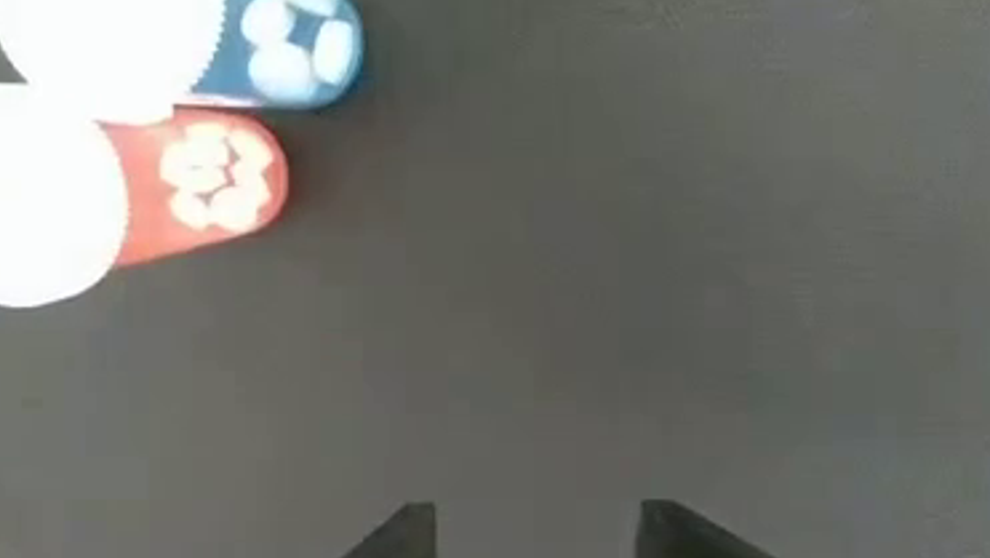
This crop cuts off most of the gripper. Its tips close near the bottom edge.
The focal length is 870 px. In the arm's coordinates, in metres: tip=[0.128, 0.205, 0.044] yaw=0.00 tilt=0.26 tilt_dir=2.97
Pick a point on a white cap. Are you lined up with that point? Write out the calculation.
White cap: at (17, 190)
Where the gripper would land: (584, 397)
Error right in the image ≈ -0.064 m
Error up in the image ≈ 0.042 m
Image right, in the arm's axes = (cos(yaw), sin(yaw)) = (cos(0.00), sin(0.00)) = (1.000, 0.000)
Image up, in the arm's axes = (-sin(yaw), cos(yaw)) = (0.000, 1.000)
Move = error right × image right + error up × image up = -0.064 × (1.000, 0.000) + 0.042 × (0.000, 1.000) = (-0.064, 0.042) m
New position = tip + move = (0.128, 0.205) + (-0.064, 0.042) = (0.064, 0.247) m
Distance to move = √((-0.064)² + 0.042²) = 0.077 m
Lined up (within 0.02 m)? 0.077 ≥ 0.02, so no
